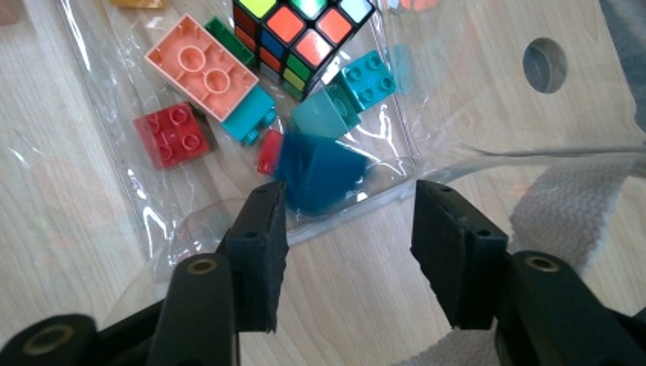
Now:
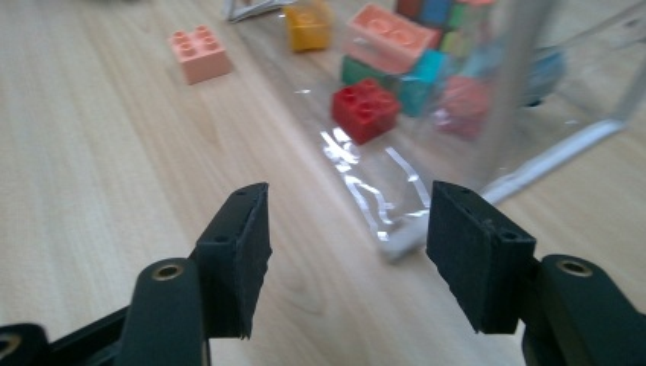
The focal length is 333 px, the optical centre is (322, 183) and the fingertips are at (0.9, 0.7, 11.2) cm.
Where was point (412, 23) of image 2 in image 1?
[234, 62]
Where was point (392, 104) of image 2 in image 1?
[196, 147]
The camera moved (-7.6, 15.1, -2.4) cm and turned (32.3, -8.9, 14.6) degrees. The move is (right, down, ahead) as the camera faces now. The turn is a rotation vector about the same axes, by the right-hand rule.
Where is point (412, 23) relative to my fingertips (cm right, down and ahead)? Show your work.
Same point in image 1: (234, 62)
Lens distortion: small
Without the rotation = (234, 62) rotated by (-32.3, 8.9, -14.6) degrees = (287, 273)
Parallax in y = 273 − 23 = 250 px
Pixels from centre = 273 − 183 = 90 px
Depth = (focal length × move down − pixels from centre × move ahead) ÷ parallax = (333 × 15.1 − 90 × (-2.4)) ÷ 250 = (5028.3 − (-216)) ÷ 250 = 5244.3 ÷ 250 = 21.0 cm
Right of the camera = (x − centre x) × depth ÷ focal length = (412 − 322) × 21.0 ÷ 333 = 5.7 cm
Down from the camera = (y − centre y) × depth ÷ focal length = (23 − 183) × 21.0 ÷ 333 = -10.1 cm
From the fingertips = (right, down, depth) − fingertips = (5.7, -10.1, 21.0) − (0.9, 0.7, 11.2) = (4.8, -10.8, 9.8) cm
Would the fingertips close on that exact spot? no
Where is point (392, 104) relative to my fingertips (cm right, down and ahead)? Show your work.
Same point in image 1: (196, 147)
Lens distortion: small
Without the rotation = (196, 147) rotated by (-32.3, 8.9, -14.6) degrees = (261, 373)
Parallax in y = 373 − 104 = 269 px
Pixels from centre = 373 − 183 = 190 px
Depth = (focal length × move down − pixels from centre × move ahead) ÷ parallax = (333 × 15.1 − 190 × (-2.4)) ÷ 269 = (5028.3 − (-456)) ÷ 269 = 5484.3 ÷ 269 = 20.4 cm
Right of the camera = (x − centre x) × depth ÷ focal length = (392 − 322) × 20.4 ÷ 333 = 4.3 cm
Down from the camera = (y − centre y) × depth ÷ focal length = (104 − 183) × 20.4 ÷ 333 = -4.8 cm
From the fingertips = (right, down, depth) − fingertips = (4.3, -4.8, 20.4) − (0.9, 0.7, 11.2) = (3.4, -5.5, 9.2) cm
Would the fingertips close on that exact spot? no
